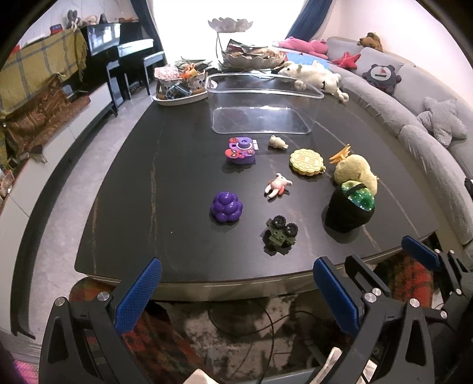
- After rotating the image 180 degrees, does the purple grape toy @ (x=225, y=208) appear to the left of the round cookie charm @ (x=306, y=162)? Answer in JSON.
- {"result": "no"}
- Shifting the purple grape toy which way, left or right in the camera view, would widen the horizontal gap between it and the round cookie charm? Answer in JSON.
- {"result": "left"}
